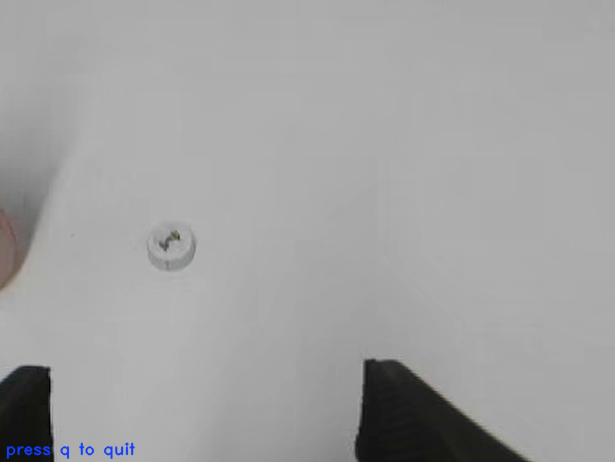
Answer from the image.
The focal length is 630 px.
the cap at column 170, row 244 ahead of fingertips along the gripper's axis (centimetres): 26.9
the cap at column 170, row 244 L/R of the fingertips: left
